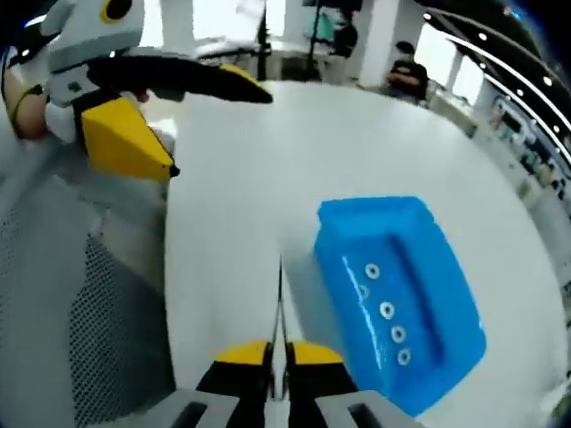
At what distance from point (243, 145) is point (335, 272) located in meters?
0.232

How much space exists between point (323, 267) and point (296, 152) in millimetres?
185

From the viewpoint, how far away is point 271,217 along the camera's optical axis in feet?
0.716

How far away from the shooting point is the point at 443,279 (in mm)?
153

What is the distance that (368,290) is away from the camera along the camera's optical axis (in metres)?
0.174

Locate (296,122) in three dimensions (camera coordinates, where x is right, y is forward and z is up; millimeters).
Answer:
(22, 373, 173)

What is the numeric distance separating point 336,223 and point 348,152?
0.616 ft

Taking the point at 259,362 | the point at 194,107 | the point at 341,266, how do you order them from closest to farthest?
the point at 259,362
the point at 341,266
the point at 194,107

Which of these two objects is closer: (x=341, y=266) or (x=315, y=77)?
(x=341, y=266)

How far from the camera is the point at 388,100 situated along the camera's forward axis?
2.108 ft

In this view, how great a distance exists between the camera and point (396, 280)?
0.183 meters

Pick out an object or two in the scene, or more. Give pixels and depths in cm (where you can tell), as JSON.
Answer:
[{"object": "container", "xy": [400, 302], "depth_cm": 16.8}, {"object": "mesh chair", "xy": [85, 322]}]

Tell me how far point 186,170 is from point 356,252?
229mm

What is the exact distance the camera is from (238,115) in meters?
0.373

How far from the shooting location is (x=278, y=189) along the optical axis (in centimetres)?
24.7

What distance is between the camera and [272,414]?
0.101 metres

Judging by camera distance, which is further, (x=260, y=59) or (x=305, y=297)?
(x=260, y=59)

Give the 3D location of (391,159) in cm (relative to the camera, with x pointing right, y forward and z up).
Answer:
(18.9, 33.7, 10.1)
